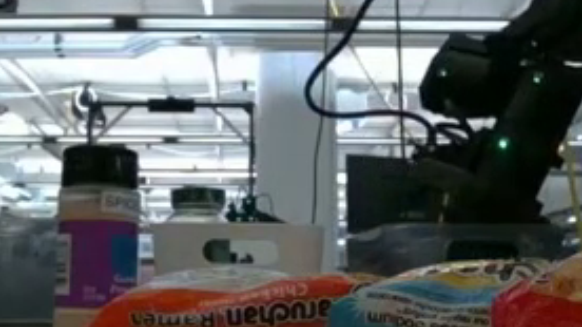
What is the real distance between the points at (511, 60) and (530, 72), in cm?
4.2
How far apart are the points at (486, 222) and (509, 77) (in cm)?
14.4
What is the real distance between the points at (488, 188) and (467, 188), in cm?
2.6
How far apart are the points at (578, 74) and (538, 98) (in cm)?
3.5
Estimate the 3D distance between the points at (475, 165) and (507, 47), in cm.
10.1
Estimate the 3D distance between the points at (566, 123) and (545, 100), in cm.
2.8
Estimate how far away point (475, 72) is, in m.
0.606
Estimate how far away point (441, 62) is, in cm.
63.2
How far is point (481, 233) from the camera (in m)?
0.573
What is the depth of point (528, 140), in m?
0.563
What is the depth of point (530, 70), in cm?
57.6
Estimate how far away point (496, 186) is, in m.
0.571
